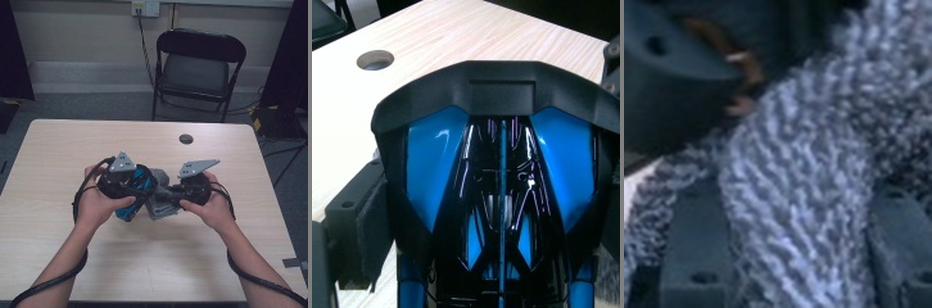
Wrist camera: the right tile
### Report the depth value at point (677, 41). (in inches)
3.3

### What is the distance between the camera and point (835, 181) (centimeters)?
8.8

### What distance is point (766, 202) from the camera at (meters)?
0.086

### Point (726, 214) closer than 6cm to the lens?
nope

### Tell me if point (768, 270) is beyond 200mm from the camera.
nope

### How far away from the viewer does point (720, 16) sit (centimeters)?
9.5

